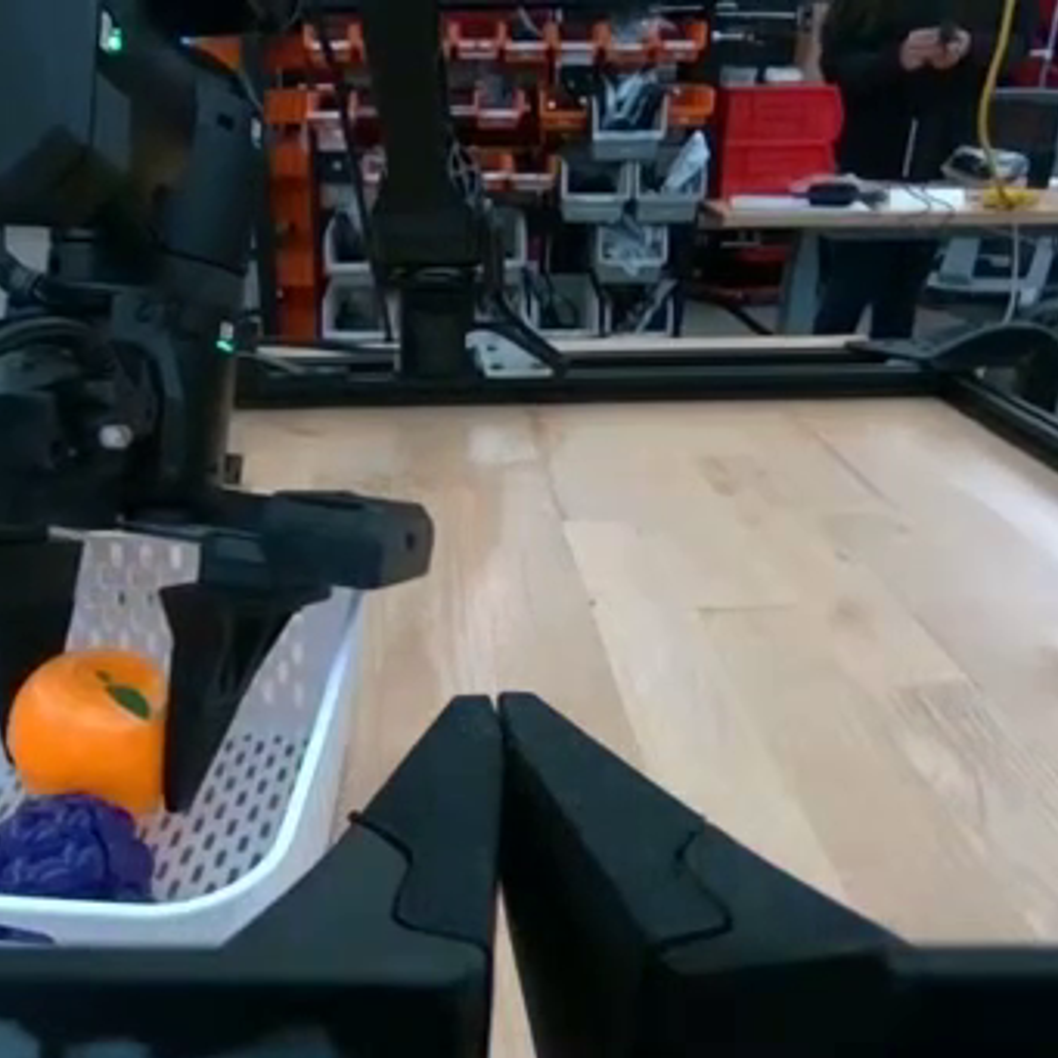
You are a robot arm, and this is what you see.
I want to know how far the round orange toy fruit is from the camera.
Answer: around 29.2 cm
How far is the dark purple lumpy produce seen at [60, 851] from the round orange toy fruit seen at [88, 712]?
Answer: around 4.6 cm
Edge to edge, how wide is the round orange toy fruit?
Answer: around 4.6 cm
